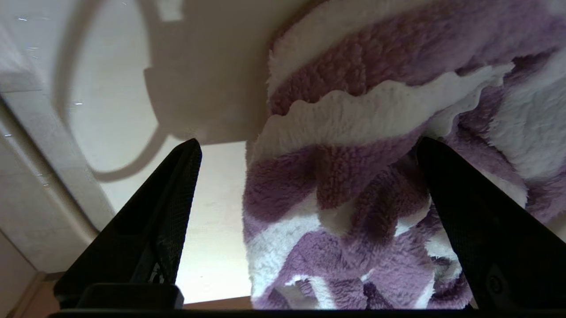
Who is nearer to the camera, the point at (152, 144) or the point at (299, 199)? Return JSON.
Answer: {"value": "point at (299, 199)"}
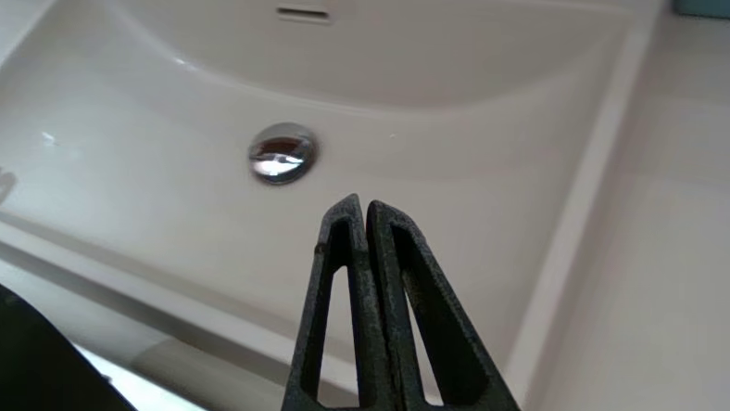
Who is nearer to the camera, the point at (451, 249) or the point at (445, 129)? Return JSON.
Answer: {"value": "point at (451, 249)"}
